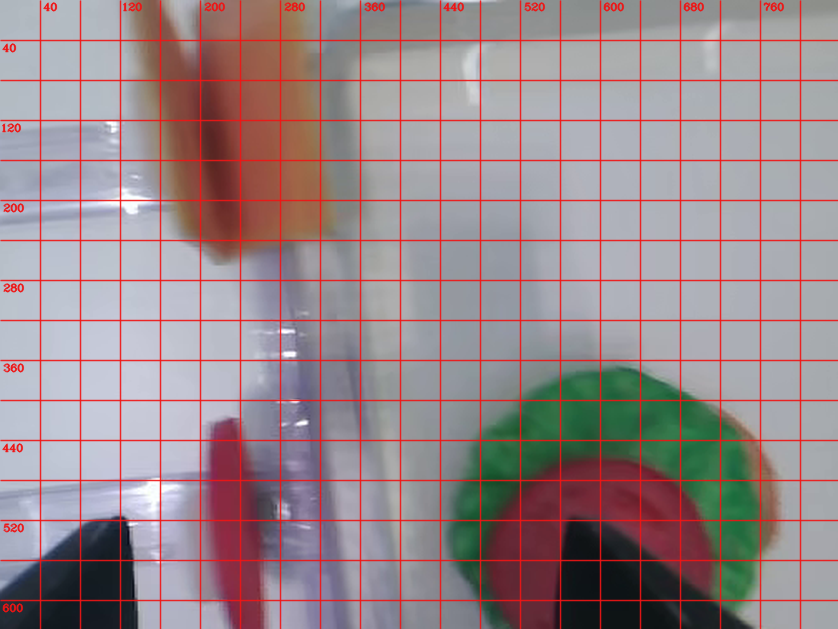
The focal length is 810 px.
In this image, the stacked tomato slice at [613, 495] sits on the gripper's right.
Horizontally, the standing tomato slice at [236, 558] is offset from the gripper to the left.
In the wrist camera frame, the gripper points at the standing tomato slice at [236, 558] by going down.
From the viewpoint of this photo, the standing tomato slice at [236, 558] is 0.249 m away.
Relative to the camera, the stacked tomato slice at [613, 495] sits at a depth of 0.303 m.
